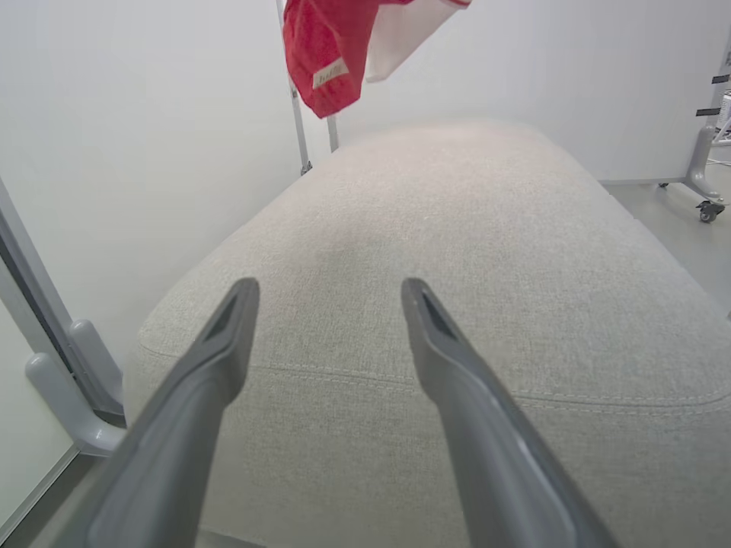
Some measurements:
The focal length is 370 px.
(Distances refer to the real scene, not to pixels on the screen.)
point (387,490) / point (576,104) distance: 123.2 centimeters
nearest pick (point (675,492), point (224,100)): point (675,492)
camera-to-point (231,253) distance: 44.3 centimeters
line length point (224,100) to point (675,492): 106.7 centimeters
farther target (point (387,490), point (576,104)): point (576,104)
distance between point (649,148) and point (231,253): 129.9 centimeters
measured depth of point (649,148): 114.7 centimeters
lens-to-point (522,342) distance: 27.1 centimeters
